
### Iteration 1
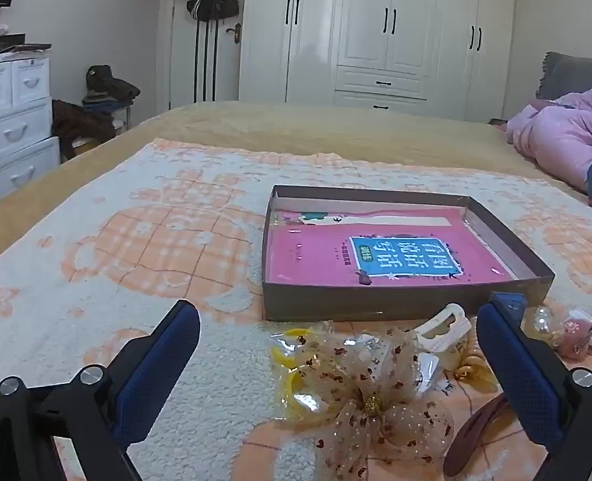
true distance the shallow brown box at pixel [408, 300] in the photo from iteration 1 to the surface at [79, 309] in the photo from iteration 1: 29.9 cm

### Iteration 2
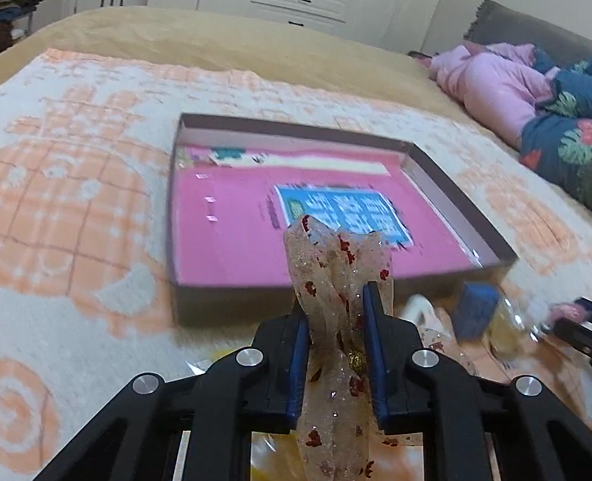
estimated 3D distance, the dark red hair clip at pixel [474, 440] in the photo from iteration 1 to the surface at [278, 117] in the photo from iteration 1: 124.8 cm

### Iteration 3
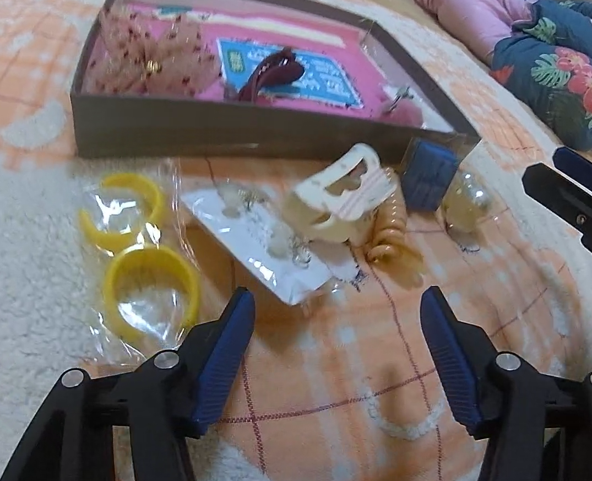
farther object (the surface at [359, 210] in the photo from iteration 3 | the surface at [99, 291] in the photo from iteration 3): the surface at [359, 210] in the photo from iteration 3
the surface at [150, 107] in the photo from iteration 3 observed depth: 14.0 cm
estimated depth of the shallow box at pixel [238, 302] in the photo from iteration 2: 19.3 cm
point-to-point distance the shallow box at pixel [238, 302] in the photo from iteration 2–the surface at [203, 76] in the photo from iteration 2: 47.4 cm
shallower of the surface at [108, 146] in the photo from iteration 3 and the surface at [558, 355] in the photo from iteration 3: the surface at [108, 146] in the photo from iteration 3
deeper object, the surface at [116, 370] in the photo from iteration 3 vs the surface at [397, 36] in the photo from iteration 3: the surface at [397, 36] in the photo from iteration 3
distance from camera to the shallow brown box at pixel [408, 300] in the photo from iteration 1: 27.9 cm
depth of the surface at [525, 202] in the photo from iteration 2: 47.5 cm
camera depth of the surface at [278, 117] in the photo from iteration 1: 124.2 cm
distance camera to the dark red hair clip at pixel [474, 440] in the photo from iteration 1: 15.8 cm
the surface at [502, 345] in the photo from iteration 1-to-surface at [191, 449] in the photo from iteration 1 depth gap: 8.8 cm
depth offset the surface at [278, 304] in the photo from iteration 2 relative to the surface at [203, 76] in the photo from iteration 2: -32.0 cm
